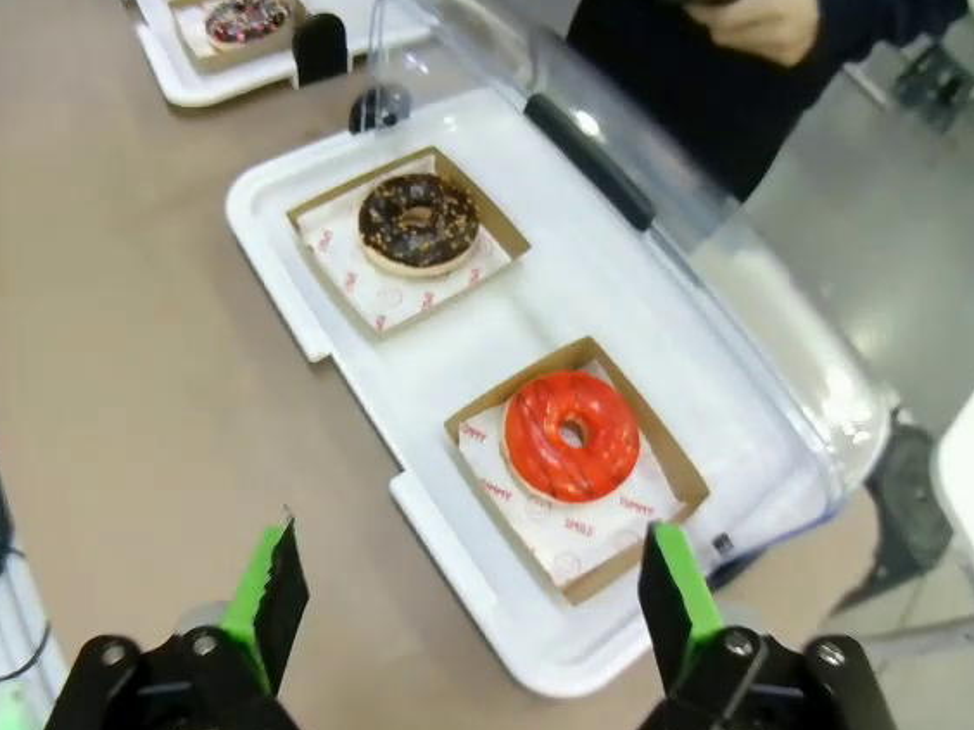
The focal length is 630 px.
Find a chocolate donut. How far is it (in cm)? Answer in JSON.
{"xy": [417, 221], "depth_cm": 47.0}
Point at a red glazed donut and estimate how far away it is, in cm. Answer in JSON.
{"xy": [551, 404], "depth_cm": 40.3}
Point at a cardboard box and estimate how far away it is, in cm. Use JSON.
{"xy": [190, 7], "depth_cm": 58.6}
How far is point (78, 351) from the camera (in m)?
0.42
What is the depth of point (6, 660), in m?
0.42
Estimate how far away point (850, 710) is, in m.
0.07
